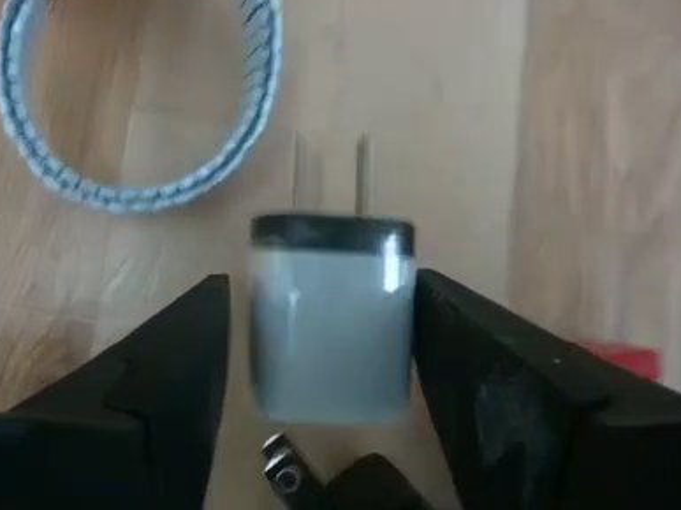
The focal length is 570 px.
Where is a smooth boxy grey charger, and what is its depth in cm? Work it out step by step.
Location: (329, 313)
Opposite edges: (333, 215), (333, 422)
Size in the image = 422 - 215 = 207 px
True size ≈ 3.5 cm
Depth = focal length × true size / size in the image = 570 × 3.5 / 207 = 9.6 cm
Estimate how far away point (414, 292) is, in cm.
10.1
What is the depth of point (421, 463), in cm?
12.0
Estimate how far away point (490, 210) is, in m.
0.128
